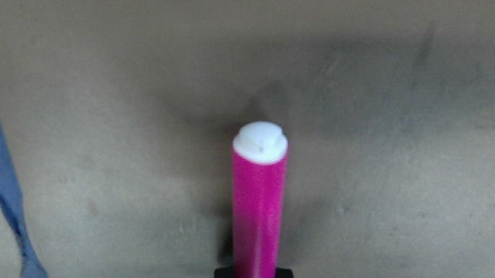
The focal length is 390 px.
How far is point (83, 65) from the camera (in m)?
0.100
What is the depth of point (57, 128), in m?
0.111
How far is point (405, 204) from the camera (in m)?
0.142
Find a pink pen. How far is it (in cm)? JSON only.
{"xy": [259, 156], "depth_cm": 10.7}
